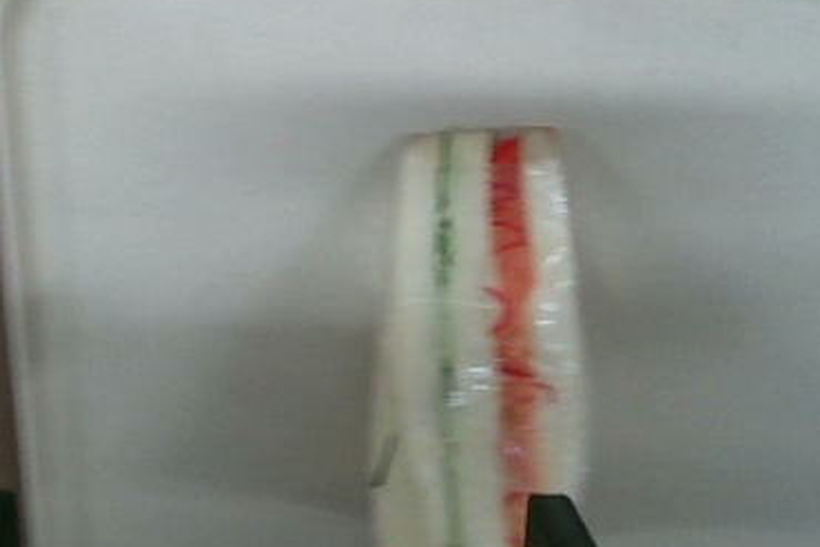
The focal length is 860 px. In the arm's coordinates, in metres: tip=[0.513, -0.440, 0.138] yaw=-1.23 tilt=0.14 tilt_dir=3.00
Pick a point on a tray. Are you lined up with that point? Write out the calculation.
Tray: at (182, 348)
Spot straight below the gripper: (329, 271)
Error right in the picture: about -0.053 m
Error up in the picture: about -0.030 m
Picture right, in the arm's axes = (cos(yaw), sin(yaw)) = (cos(-1.23), sin(-1.23)) = (0.334, -0.942)
Picture up, in the arm's axes = (-sin(yaw), cos(yaw)) = (0.942, 0.334)
Move = error right * picture right + error up * picture up = -0.053 * (0.334, -0.942) + (-0.030) * (0.942, 0.334) = (-0.046, 0.040) m
Target = tip + move = (0.513, -0.440) + (-0.046, 0.040) = (0.467, -0.400) m
Distance to move = sqrt((-0.046)^2 + 0.040^2) = 0.061 m
Lined up (within 0.02 m)? 0.061 >= 0.02, so no
